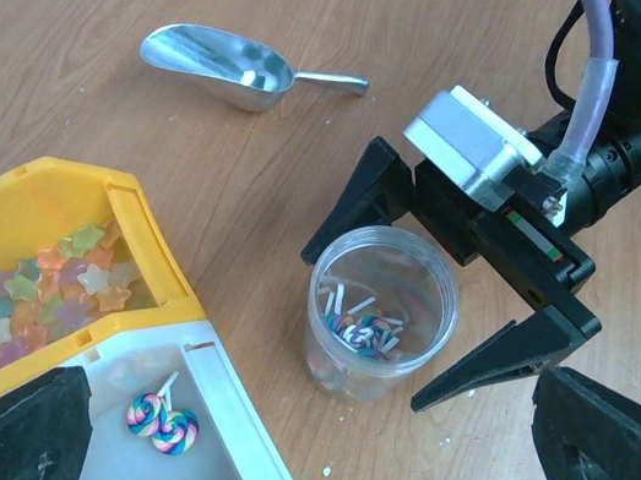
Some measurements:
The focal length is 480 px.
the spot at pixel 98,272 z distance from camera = 317mm
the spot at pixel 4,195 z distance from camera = 271mm
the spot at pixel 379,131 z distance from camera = 396mm
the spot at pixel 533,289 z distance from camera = 215mm
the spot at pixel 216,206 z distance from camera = 357mm
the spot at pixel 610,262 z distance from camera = 357mm
